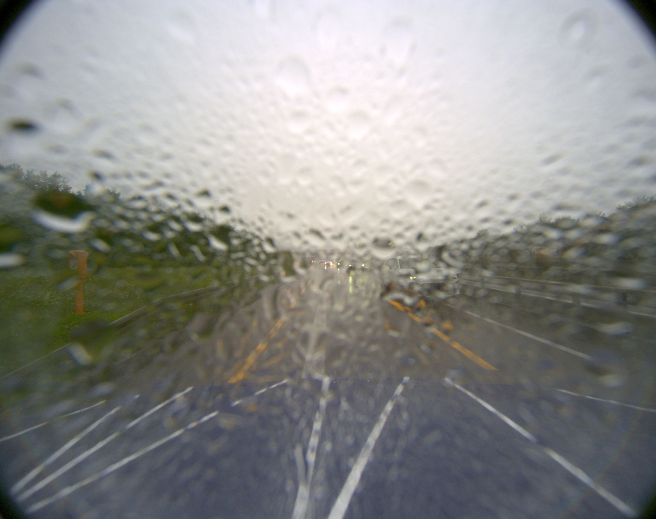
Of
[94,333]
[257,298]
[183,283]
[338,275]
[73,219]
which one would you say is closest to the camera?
[94,333]

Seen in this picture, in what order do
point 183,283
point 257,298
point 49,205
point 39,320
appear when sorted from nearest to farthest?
point 39,320 < point 257,298 < point 183,283 < point 49,205

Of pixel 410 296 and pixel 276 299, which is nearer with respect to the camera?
pixel 410 296

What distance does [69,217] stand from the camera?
30.6 m

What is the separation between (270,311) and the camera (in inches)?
299

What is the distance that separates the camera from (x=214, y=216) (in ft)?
183

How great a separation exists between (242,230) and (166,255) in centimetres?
2463

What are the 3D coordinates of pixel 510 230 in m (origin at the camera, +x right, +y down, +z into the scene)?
(37.35, -6.56, 47.50)

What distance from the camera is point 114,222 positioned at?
37990 mm

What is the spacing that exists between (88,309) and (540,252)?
124ft

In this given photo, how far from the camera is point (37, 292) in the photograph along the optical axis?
310 inches

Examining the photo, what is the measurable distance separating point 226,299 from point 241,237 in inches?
2280

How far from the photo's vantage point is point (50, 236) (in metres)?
28.6

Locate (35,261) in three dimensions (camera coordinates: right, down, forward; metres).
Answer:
(-32.22, -0.07, 25.28)

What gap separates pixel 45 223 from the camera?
85.5 feet

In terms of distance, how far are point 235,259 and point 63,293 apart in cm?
4674

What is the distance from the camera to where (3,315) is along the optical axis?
246 inches

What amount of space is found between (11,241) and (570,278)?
46.5 metres

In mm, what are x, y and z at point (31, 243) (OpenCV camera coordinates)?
(-33352, -2017, 25821)

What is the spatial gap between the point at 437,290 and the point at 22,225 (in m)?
39.2

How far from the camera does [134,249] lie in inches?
1382

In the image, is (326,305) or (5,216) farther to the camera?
(5,216)

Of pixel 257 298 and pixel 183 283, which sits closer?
pixel 257 298
